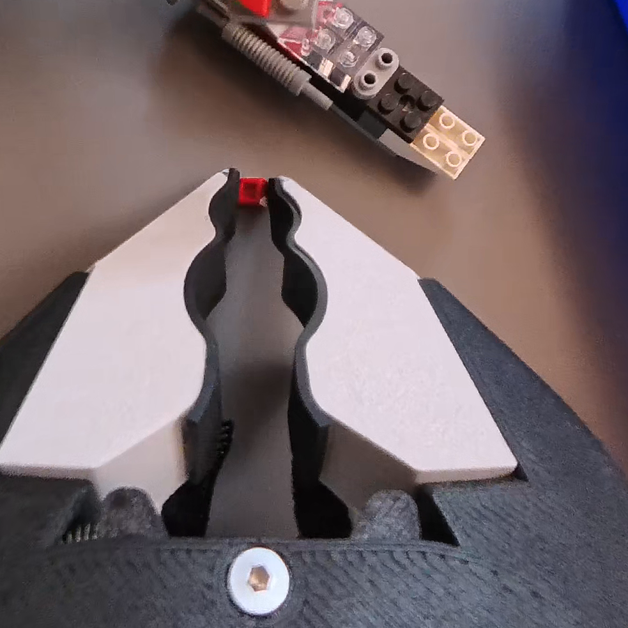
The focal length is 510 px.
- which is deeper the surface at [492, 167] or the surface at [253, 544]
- It's the surface at [492, 167].
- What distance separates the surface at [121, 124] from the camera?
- The depth is 14.5 cm.
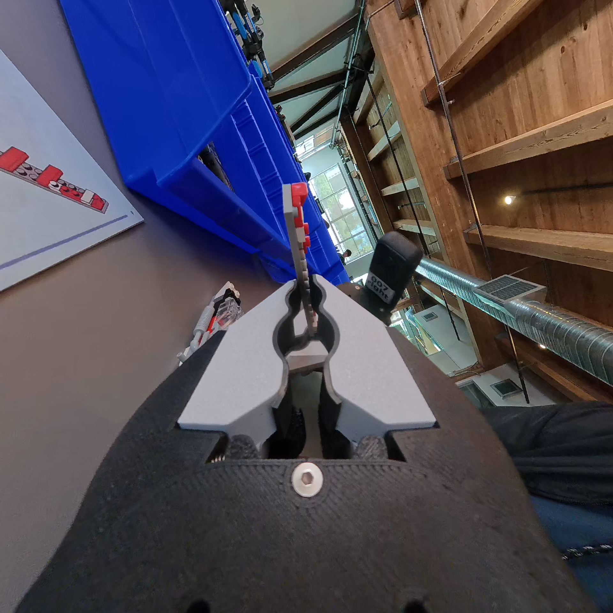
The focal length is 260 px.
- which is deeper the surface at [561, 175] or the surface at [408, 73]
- It's the surface at [408, 73].
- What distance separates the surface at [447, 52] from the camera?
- The depth is 354.2 cm.
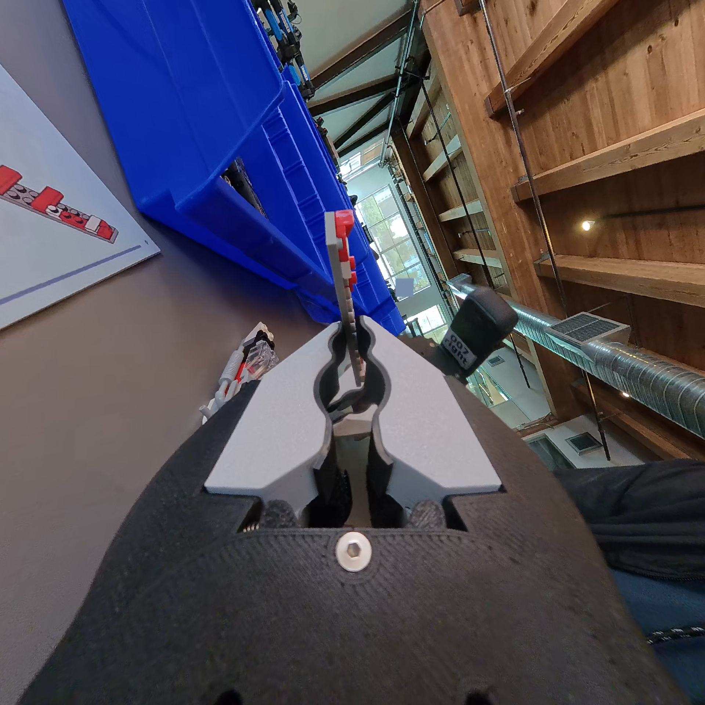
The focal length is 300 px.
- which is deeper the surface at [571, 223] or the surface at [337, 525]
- It's the surface at [571, 223].
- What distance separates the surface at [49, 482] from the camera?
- The depth is 8.2 cm.
